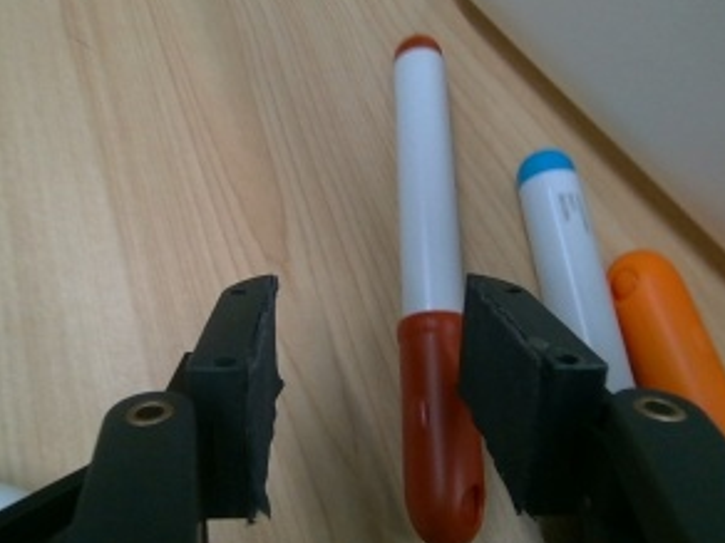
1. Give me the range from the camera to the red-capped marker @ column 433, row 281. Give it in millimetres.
119 mm from the camera.
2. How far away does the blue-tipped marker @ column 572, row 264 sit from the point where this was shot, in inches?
Close to 5.1 in.
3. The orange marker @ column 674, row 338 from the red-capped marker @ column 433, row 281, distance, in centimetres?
That's roughly 5.4 cm.
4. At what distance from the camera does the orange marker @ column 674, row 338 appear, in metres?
0.121 m, roughly.
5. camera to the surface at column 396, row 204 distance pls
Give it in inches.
The depth is 5.9 in.
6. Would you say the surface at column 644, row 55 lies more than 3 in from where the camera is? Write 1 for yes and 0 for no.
1
